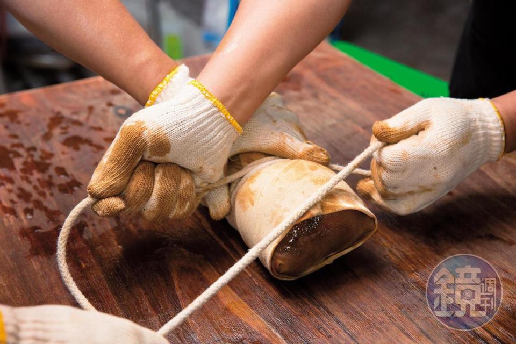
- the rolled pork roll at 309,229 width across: 4.0 inches
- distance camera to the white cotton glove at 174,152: 25.7 inches
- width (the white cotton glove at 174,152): 3.7 inches
